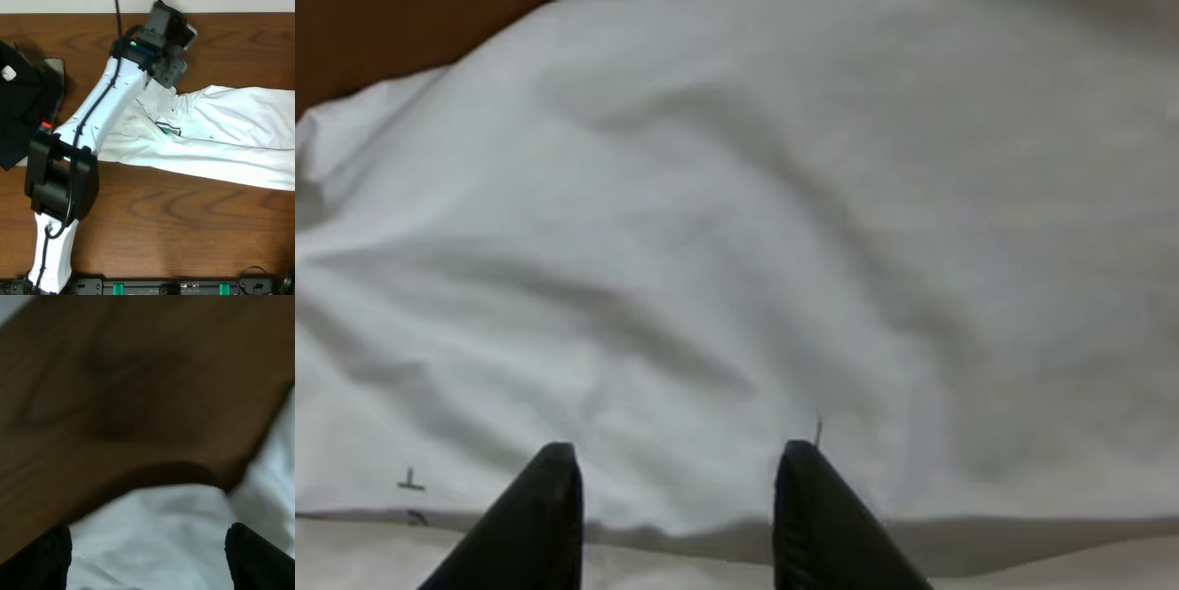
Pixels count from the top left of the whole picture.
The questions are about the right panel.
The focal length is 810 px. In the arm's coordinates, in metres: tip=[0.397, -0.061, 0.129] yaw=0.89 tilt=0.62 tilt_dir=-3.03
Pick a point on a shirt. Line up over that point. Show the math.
Shirt: pixel (890, 191)
Spot straight below the gripper: (913, 336)
Offset right in the image ~ -0.006 m
Offset up in the image ~ 0.040 m
Image right, in the arm's axes = (cos(yaw), sin(yaw)) = (cos(0.89), sin(0.89)) = (0.629, 0.777)
Image up, in the arm's axes = (-sin(yaw), cos(yaw)) = (-0.777, 0.629)
Move = offset right * image right + offset up * image up = -0.006 * (0.629, 0.777) + 0.040 * (-0.777, 0.629) = (-0.035, 0.020) m
New position = tip + move = (0.397, -0.061) + (-0.035, 0.020) = (0.362, -0.041) m
Distance to move = sqrt((-0.035)**2 + 0.020**2) = 0.040 m
Lined up already (within 0.02 m)? 0.040 >= 0.02, so no
